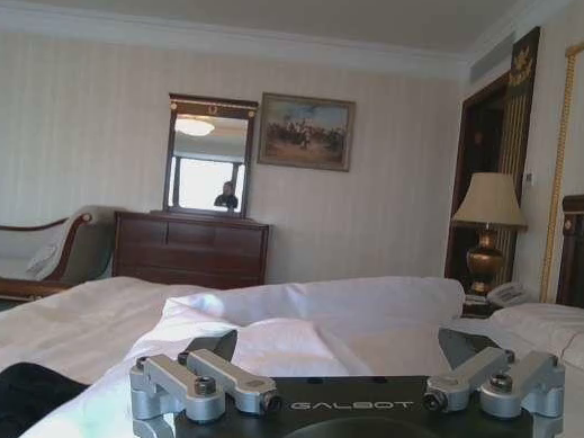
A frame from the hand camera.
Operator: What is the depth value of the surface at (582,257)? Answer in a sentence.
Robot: In camera coordinates, the surface at (582,257) has a depth of 193.6 centimetres.
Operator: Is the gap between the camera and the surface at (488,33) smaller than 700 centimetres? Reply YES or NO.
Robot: YES
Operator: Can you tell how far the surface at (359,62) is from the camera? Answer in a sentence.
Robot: Along the camera's viewing axis, the surface at (359,62) is 378.5 centimetres out.
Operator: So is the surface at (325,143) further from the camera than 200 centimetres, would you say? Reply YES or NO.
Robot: YES
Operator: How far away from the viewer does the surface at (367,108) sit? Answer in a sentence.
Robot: The z-distance from the camera to the surface at (367,108) is 379.0 centimetres.
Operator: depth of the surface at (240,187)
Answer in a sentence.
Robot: The camera sees the surface at (240,187) at a depth of 376.4 centimetres.
